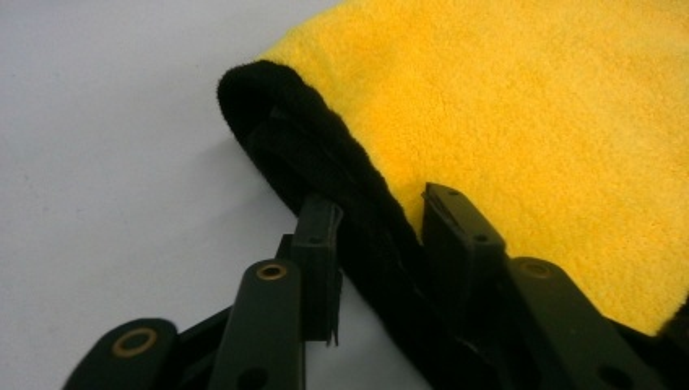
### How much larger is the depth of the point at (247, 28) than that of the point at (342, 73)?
Close to 4.0 cm.

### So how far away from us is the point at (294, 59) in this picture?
The point at (294, 59) sits about 9.9 cm away.

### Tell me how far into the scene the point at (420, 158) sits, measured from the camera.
That's 10.0 cm.

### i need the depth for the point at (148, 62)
13.2 cm or so.

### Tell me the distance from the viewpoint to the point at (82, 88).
Roughly 12.6 cm.

